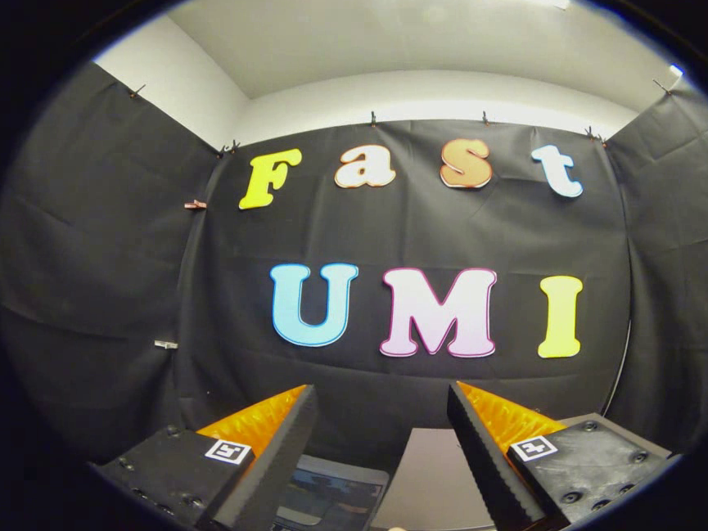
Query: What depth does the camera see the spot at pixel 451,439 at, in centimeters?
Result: About 33.9cm.
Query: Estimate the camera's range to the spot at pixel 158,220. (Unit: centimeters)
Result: About 93.8cm.
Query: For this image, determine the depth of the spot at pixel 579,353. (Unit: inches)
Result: About 23.0in.
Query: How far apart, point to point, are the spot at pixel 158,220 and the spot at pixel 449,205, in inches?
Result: About 47.1in.
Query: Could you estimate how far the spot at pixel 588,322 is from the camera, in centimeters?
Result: About 59.8cm.
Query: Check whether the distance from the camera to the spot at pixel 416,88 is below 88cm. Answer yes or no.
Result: No.
